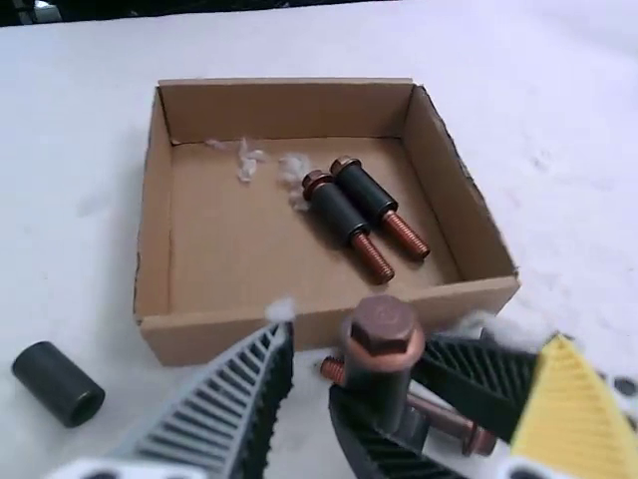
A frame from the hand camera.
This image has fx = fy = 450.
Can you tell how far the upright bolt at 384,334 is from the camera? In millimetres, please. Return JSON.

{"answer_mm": 104}

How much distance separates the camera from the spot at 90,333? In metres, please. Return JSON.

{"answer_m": 0.216}

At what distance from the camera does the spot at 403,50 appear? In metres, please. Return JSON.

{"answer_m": 0.382}

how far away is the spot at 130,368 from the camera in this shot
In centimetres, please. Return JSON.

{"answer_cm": 20.4}

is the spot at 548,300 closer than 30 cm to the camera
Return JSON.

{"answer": true}

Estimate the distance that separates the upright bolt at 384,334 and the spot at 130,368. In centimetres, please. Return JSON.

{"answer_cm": 14.6}

